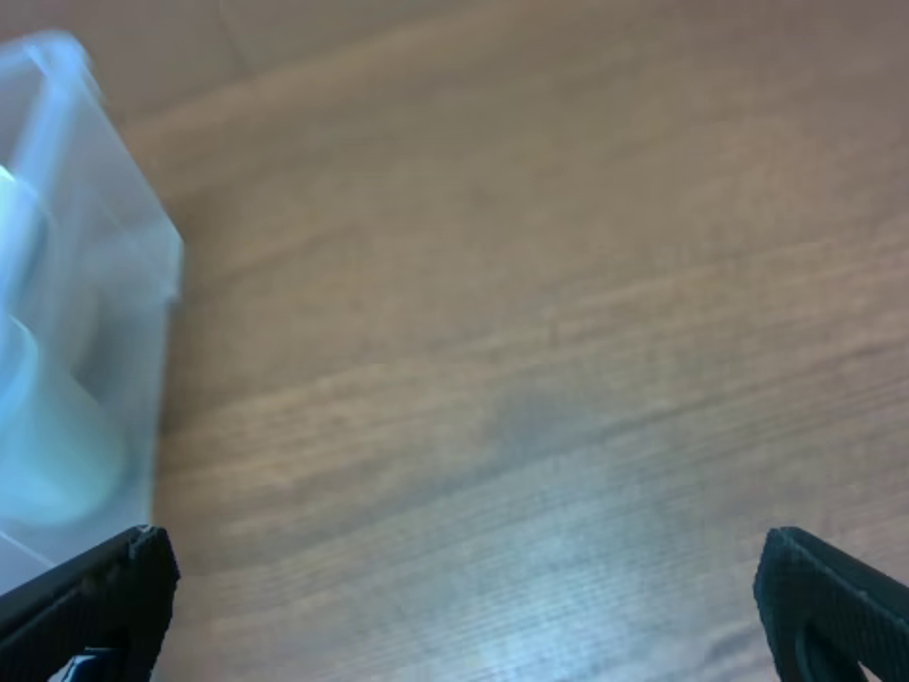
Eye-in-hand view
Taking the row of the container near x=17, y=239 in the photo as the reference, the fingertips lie below it.
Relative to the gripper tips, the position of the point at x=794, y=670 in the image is lower.
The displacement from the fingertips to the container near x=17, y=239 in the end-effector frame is 6.9 inches to the left, 0.3 inches up and 6.4 inches forward.
